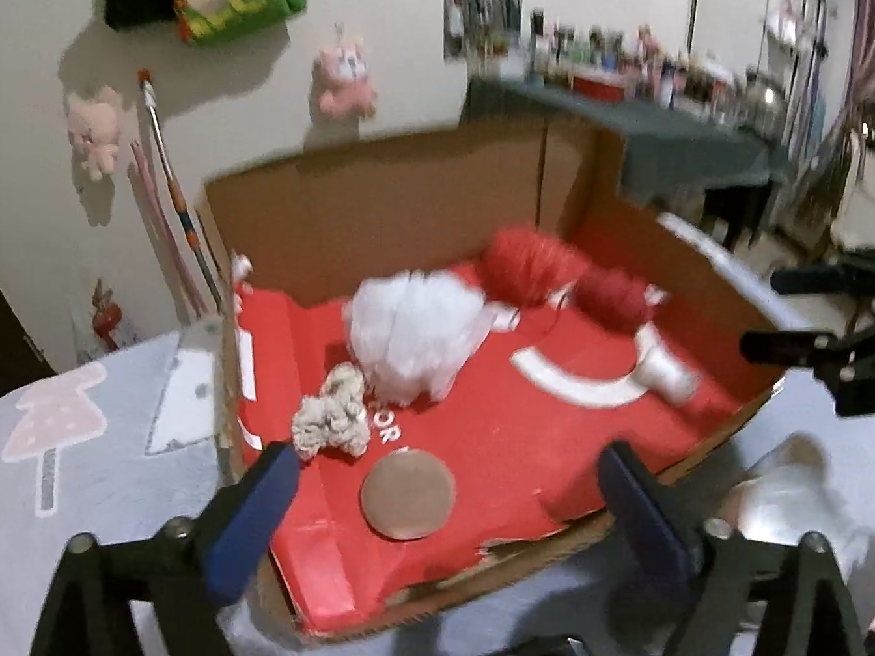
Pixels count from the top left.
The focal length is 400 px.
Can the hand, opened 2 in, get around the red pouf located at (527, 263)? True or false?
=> false
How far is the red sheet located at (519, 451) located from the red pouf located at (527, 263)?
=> 5.9 in
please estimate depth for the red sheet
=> 9.4 in
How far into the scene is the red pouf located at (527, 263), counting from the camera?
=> 12.3 in
